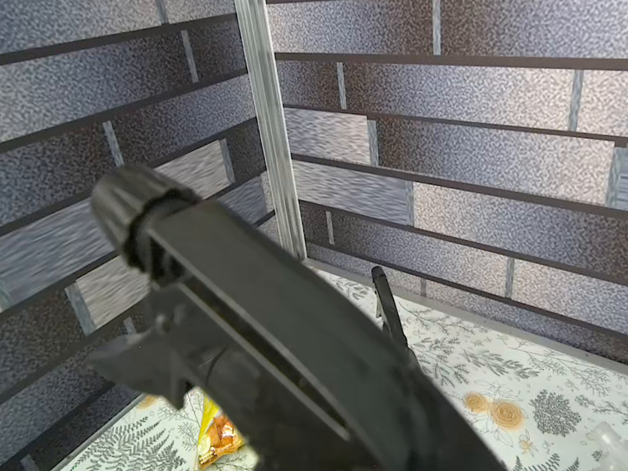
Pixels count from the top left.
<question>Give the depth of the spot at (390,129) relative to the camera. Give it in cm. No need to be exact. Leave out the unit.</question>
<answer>68</answer>
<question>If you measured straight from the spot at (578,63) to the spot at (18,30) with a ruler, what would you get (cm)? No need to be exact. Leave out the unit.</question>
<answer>64</answer>
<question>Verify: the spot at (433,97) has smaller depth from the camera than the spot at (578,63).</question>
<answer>No</answer>
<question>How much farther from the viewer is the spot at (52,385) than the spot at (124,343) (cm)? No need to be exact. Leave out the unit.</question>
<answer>54</answer>
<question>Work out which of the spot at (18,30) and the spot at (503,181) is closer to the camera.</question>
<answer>spot at (18,30)</answer>
